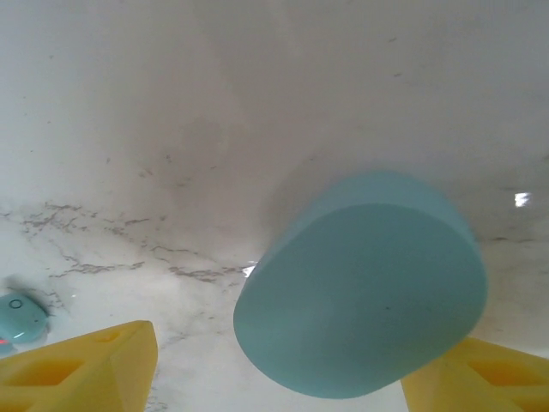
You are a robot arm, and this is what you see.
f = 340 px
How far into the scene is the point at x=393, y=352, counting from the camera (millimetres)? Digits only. 74
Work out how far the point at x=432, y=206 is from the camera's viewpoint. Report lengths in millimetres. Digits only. 66
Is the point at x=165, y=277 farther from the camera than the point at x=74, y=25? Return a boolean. true
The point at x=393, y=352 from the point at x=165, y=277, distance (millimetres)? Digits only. 76
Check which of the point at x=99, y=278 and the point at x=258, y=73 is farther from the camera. point at x=99, y=278
